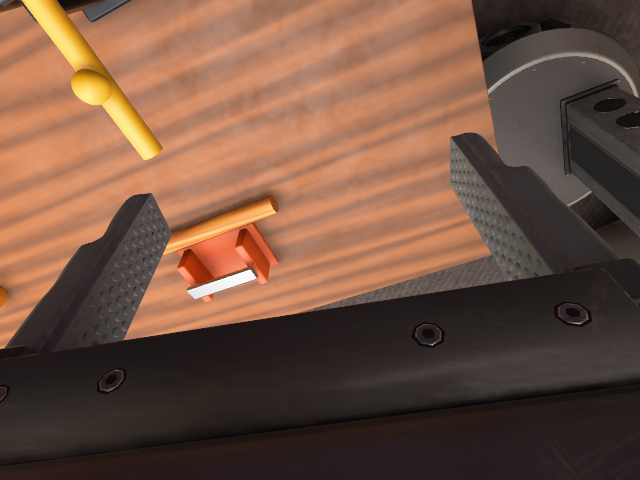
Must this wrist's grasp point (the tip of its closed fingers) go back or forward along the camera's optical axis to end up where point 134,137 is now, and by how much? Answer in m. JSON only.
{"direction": "forward", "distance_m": 0.121}

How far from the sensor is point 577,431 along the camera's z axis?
45 mm

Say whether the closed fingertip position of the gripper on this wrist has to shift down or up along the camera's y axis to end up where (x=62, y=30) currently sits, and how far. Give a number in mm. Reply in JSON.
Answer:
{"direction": "up", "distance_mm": 103}

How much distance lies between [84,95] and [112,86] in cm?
2.1

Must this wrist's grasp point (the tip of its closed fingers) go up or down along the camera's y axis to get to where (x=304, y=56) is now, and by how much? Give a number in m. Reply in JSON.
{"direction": "up", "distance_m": 0.180}

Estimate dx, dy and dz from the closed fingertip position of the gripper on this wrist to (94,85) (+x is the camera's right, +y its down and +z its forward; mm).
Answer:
(-129, -74, 89)

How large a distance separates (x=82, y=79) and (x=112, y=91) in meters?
0.02

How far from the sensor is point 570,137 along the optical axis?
103.9 cm

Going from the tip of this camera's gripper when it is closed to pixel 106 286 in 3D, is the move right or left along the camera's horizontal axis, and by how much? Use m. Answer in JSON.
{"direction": "left", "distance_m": 0.054}

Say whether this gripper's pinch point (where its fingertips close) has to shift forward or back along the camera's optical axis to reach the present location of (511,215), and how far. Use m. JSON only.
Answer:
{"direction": "back", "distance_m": 0.052}

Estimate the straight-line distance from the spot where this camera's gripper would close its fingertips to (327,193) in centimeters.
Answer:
39.1

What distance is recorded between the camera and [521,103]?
1008mm

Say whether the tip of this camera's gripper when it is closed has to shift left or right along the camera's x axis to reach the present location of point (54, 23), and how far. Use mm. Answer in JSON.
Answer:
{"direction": "left", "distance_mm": 147}

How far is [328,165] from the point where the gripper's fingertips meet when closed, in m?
0.37

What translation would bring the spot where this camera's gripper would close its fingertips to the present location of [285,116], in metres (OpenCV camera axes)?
(-0.034, -0.127, 0.324)

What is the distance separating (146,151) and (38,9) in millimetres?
95

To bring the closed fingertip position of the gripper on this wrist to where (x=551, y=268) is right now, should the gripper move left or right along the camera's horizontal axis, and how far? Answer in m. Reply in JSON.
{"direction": "right", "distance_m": 0.055}

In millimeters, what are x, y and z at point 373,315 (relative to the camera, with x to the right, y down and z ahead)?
(9, 12, 64)

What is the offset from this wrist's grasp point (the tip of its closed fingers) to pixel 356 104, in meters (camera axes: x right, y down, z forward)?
(0.050, -0.139, 0.315)

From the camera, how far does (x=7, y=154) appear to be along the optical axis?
506mm
